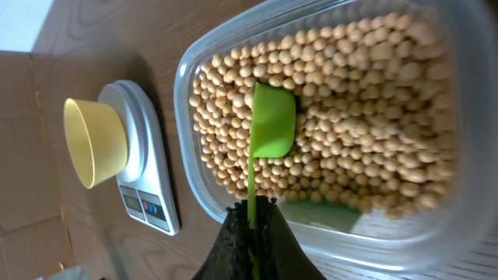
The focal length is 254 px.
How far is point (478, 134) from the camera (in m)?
0.074
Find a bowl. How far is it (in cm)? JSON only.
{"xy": [95, 140], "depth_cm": 29.1}
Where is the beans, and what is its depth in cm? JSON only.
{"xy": [366, 117], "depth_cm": 12.3}
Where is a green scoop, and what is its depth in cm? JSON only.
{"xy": [272, 121], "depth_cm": 13.2}
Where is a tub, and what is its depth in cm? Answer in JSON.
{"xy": [204, 191], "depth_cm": 17.3}
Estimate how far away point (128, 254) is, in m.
0.525
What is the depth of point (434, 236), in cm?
8.6
